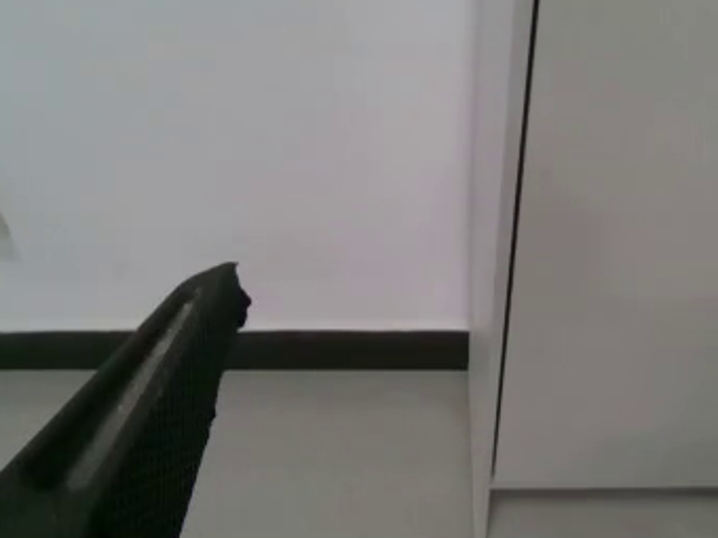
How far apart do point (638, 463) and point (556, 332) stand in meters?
0.17

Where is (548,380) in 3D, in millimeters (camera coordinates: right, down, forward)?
(120, 72, 426)

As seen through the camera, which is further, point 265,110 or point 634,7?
point 265,110

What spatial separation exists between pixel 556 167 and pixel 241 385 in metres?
0.51

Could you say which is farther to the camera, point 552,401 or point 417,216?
point 417,216

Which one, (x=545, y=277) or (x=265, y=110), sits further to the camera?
(x=265, y=110)

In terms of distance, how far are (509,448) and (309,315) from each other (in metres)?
0.29

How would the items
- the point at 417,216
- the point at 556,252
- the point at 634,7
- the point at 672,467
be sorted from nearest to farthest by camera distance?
the point at 634,7 → the point at 556,252 → the point at 672,467 → the point at 417,216

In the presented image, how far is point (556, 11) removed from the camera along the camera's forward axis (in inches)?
10.97

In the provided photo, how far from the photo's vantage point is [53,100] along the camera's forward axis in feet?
1.93

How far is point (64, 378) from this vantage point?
30.26 inches

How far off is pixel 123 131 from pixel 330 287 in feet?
0.75

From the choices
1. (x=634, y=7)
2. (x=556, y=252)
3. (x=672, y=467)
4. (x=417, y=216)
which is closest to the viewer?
(x=634, y=7)

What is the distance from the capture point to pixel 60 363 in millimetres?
766

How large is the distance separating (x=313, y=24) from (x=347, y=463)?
1.308ft

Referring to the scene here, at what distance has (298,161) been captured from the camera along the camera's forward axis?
60.3 cm

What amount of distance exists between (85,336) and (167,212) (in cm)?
18.9

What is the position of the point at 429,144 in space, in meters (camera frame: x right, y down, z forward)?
(0.059, -0.104, 0.581)

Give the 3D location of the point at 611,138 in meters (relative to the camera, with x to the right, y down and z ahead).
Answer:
(0.118, -0.062, 0.314)

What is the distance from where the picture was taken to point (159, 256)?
67.8 centimetres

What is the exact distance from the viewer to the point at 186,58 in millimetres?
557

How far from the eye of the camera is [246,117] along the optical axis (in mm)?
581

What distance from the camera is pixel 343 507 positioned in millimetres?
635
